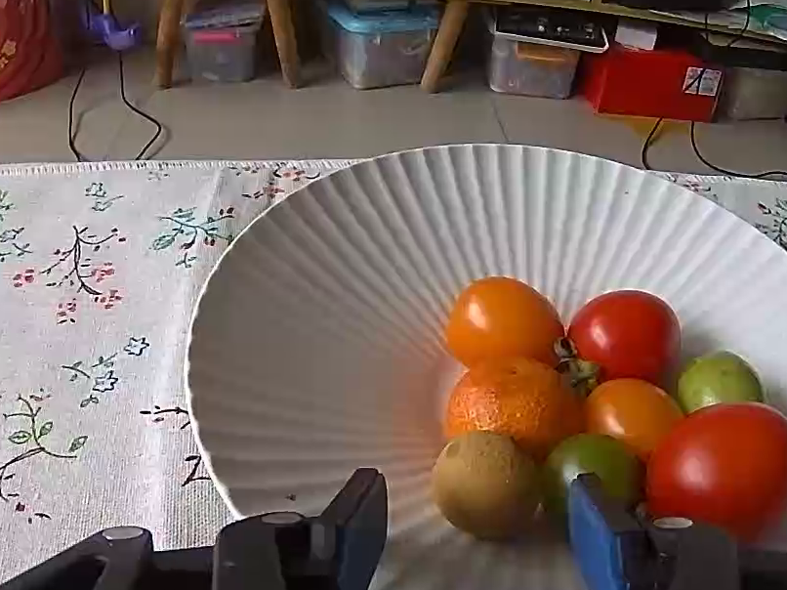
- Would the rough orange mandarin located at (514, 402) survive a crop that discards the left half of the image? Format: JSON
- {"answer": "yes"}
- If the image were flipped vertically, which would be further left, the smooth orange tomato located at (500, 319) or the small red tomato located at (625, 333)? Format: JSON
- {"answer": "the smooth orange tomato"}
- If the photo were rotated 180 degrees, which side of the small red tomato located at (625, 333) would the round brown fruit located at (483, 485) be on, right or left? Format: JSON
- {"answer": "right"}
